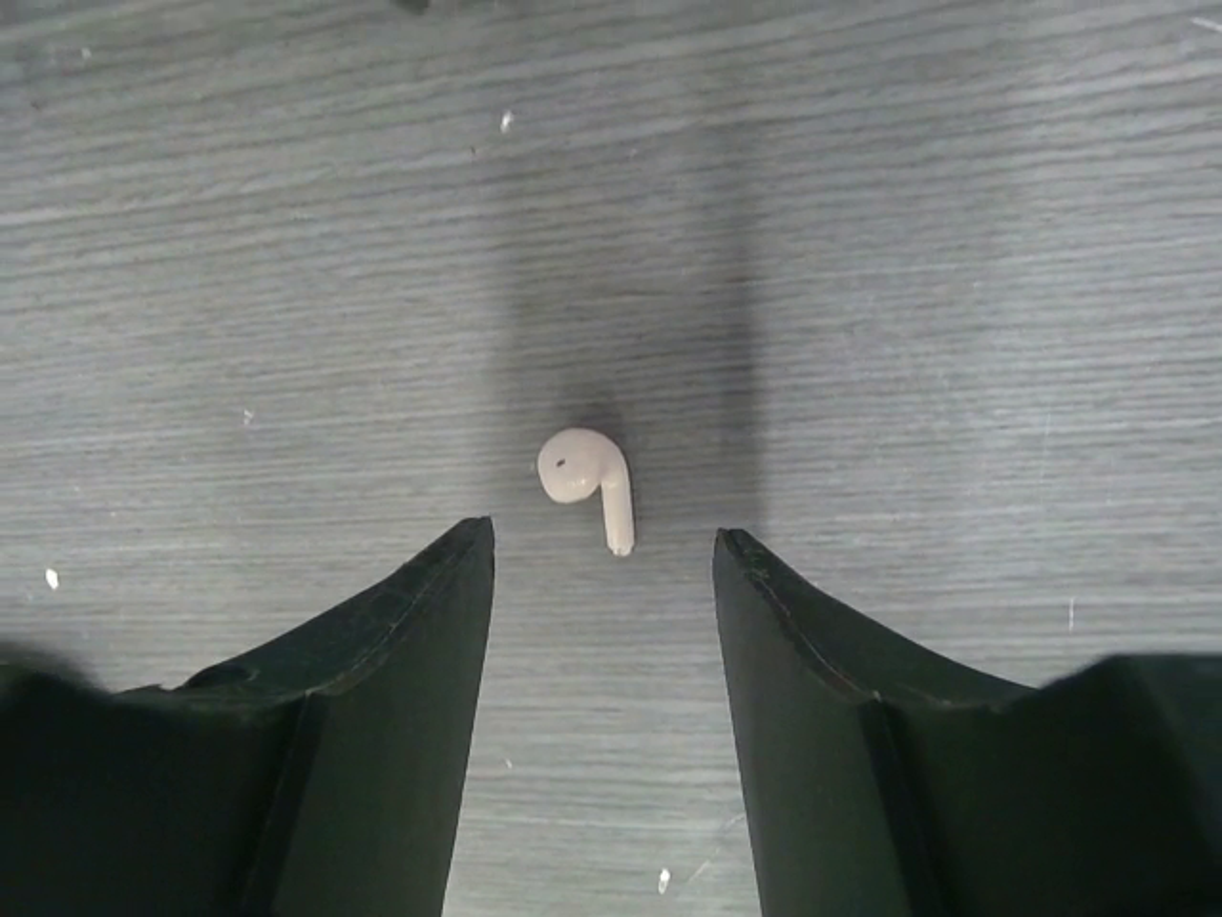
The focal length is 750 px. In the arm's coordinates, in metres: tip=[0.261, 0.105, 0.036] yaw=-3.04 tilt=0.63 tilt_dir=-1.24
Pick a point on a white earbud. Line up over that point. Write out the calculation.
White earbud: pixel (579, 459)
Spot straight below the gripper: (615, 517)
Error right in the picture: about -0.007 m
Error up in the picture: about 0.015 m
Picture right, in the arm's axes = (cos(yaw), sin(yaw)) = (cos(-3.04), sin(-3.04)) = (-0.995, -0.101)
Picture up, in the arm's axes = (-sin(yaw), cos(yaw)) = (0.101, -0.995)
Move = error right * picture right + error up * picture up = -0.007 * (-0.995, -0.101) + 0.015 * (0.101, -0.995) = (0.008, -0.014) m
Target = tip + move = (0.261, 0.105) + (0.008, -0.014) = (0.269, 0.091) m
Length of the move = sqrt(0.008^2 + (-0.014)^2) = 0.016 m
Lined up already (within 0.02 m)? 0.016 < 0.02, so yes
